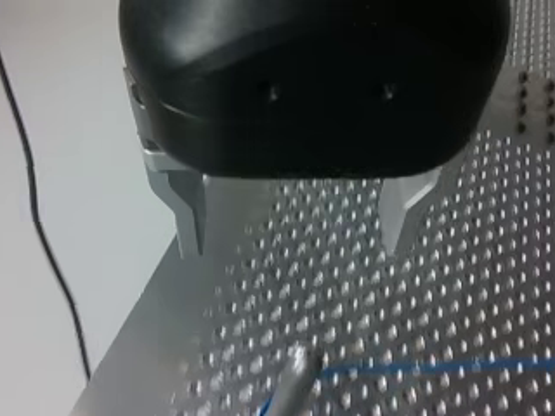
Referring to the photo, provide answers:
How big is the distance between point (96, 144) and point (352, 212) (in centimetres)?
24.2

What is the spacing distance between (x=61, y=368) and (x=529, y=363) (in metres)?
0.323

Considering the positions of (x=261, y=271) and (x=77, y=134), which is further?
(x=77, y=134)

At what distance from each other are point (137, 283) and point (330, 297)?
0.476ft

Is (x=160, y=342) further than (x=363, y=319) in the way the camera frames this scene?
No

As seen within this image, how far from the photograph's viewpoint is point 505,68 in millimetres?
610

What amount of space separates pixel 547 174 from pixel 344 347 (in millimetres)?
284

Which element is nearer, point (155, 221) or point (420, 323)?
point (420, 323)

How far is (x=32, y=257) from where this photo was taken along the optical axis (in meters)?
0.398

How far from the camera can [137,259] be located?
408 millimetres

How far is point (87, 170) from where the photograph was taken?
0.462 metres

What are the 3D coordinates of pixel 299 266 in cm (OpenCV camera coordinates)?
(1.6, 4.4, 39.8)

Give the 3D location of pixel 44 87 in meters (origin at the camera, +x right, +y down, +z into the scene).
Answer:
(-0.233, -0.120, 0.523)

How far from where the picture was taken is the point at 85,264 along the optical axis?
0.401 m

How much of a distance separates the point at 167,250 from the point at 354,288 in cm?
14.2

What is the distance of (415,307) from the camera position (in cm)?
39.2

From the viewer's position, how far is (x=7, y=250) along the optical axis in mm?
399

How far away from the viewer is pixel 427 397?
0.349 m

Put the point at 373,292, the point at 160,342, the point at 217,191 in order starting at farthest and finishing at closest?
1. the point at 217,191
2. the point at 373,292
3. the point at 160,342

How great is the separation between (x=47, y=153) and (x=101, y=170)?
53 millimetres

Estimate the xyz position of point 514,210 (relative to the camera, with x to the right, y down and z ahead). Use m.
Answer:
(0.207, 0.003, 0.474)

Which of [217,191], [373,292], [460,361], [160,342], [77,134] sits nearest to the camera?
[160,342]

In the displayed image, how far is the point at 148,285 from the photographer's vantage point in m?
0.367
